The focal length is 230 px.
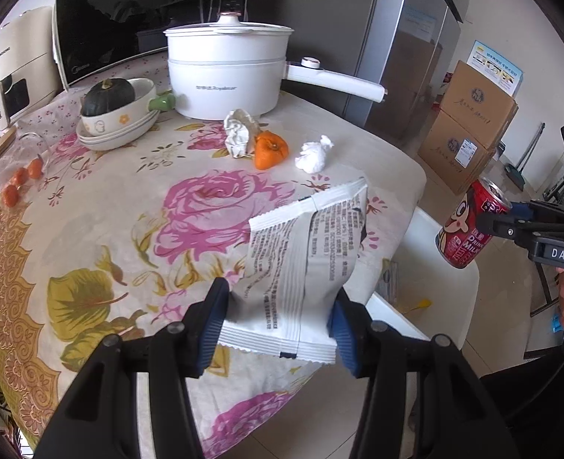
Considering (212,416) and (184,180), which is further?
(184,180)

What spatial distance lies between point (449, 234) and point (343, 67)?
510mm

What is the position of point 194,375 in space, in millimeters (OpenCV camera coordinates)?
(-29, 49, 62)

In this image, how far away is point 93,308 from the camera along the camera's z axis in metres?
0.16

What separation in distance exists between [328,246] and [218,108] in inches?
12.79

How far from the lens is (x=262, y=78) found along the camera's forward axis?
316mm

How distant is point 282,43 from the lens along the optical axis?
28.8 cm

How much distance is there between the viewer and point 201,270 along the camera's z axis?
0.21 meters

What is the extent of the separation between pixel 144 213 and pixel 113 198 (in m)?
0.06

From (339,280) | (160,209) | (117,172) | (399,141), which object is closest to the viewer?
(339,280)

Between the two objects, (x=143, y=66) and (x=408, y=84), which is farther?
(x=408, y=84)

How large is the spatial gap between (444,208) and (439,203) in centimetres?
3.2

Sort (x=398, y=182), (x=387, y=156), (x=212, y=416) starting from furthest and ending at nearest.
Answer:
1. (x=387, y=156)
2. (x=398, y=182)
3. (x=212, y=416)

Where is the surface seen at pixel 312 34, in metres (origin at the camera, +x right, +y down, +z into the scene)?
(0.090, -0.537, 0.457)

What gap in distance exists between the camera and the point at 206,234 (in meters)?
0.23

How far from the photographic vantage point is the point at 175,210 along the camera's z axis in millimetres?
244

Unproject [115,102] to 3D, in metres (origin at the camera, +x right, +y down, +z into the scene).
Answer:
(-0.263, -0.201, 0.248)

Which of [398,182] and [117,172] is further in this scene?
[398,182]

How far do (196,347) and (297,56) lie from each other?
0.73 metres

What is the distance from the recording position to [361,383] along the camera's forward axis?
41.5 centimetres

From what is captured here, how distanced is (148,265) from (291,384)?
0.18 metres

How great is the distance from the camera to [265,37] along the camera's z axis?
25.0 cm

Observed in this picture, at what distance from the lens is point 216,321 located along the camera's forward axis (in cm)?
9.2
